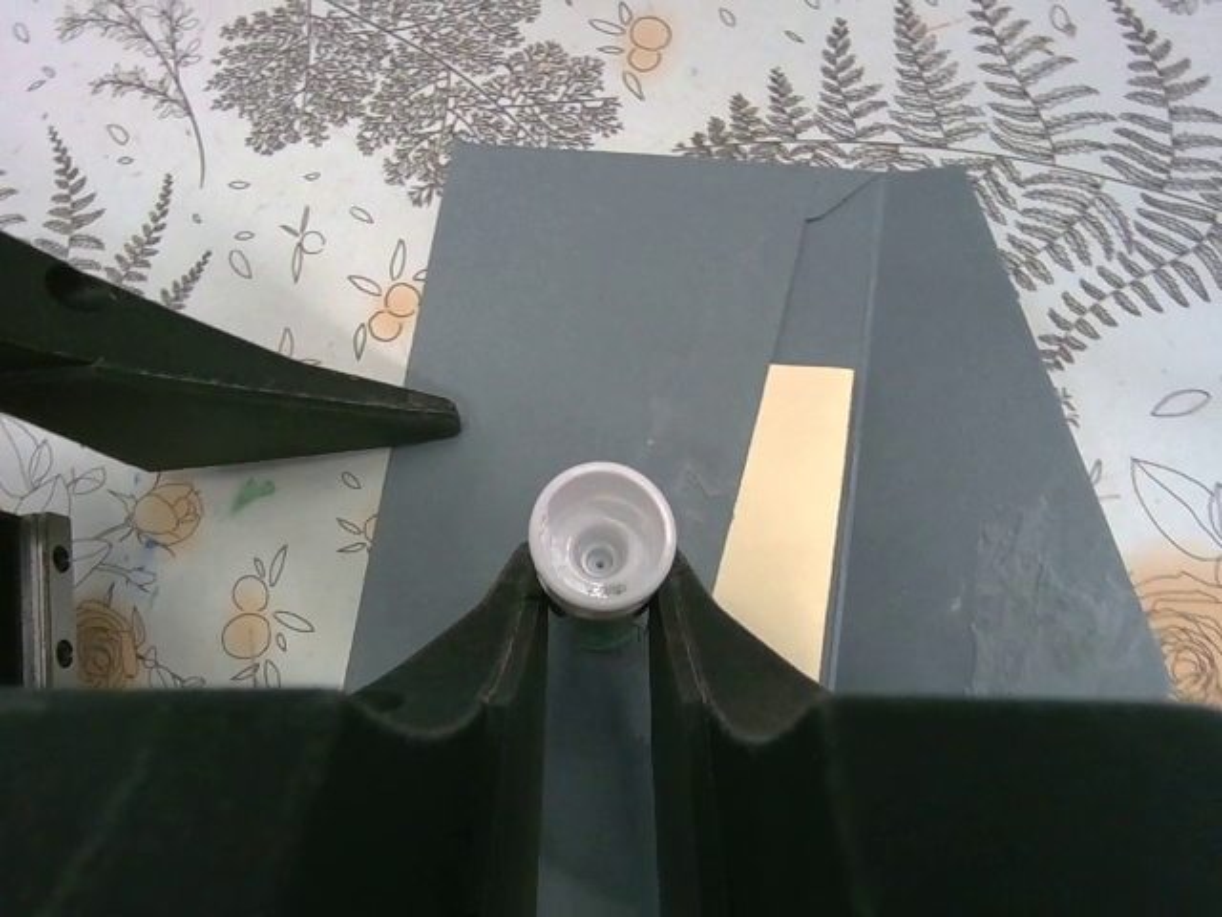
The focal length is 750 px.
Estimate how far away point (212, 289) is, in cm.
19.9
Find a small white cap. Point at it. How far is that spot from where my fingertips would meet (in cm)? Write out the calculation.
Where the fingertips would meet: at (604, 563), depth ~ 14.9 cm
Small white cap: at (600, 520), depth ~ 10.1 cm
Forward = object depth - fingertip depth = 10.1 - 14.9 = -4.8 cm
Right of the fingertips ~ 0.0 cm
Down from the fingertips ~ -1.2 cm
Straight-line distance = sqrt(forward**2 + right**2 + down**2) = sqrt((-4.8)**2 + 0.0**2 + (-1.2)**2) = 4.9 cm
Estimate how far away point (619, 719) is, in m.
0.17
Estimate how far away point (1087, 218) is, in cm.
17.3
